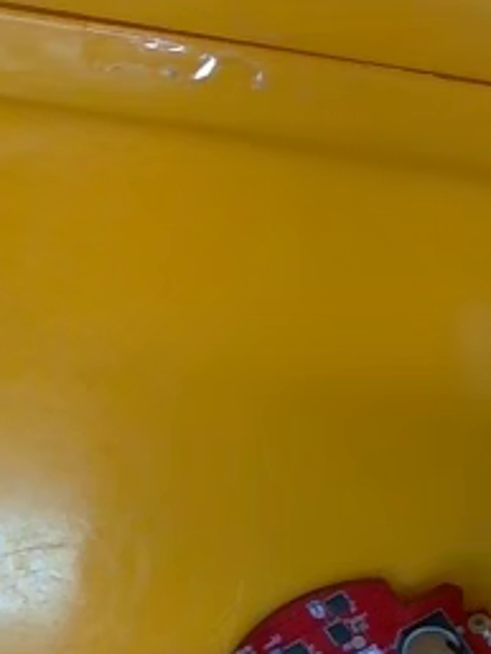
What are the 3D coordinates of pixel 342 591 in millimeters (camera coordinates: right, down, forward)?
(27, 73, 288)

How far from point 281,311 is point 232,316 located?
1.2cm

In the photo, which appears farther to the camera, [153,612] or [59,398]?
[153,612]

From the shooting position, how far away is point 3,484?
27.1 cm

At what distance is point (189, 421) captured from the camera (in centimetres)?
26.6

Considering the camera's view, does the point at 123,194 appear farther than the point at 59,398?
No

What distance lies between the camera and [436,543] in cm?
28.4

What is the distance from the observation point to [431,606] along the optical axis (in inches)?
11.29

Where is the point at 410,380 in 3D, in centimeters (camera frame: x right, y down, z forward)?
(4.2, 1.3, 26.3)

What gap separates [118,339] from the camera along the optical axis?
10.05 inches

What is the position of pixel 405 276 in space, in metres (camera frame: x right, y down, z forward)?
(0.040, -0.013, 0.251)

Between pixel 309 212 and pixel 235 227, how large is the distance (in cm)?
1.8

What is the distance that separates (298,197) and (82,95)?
0.279ft

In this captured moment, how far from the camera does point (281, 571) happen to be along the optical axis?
0.939ft

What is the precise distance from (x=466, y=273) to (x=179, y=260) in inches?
2.81

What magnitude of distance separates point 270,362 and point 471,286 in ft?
0.177

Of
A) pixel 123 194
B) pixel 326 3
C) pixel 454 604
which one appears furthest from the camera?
pixel 454 604

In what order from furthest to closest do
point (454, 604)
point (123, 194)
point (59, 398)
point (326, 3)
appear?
point (454, 604), point (59, 398), point (123, 194), point (326, 3)

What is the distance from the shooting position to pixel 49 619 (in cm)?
29.0

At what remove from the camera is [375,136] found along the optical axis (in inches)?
6.79

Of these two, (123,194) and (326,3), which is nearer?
(326,3)

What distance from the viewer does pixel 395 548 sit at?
28.4 centimetres

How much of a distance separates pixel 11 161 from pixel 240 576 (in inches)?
5.20
